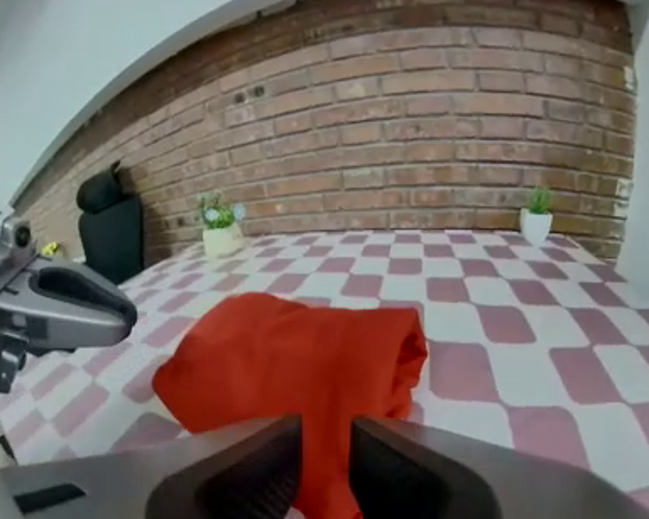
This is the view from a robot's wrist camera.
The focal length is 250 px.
Given the point at (306,144) and the point at (141,161), return the one closer to the camera.

Pretty sure it's the point at (306,144).

What distance is the point at (545,433) from the camera at in cm? A rough figure will do.

Somewhere near 13 centimetres.

Find the distance between the point at (98,313) and the camera. (Unit: cm) A rough figure will do.

Somewhere near 15 centimetres.

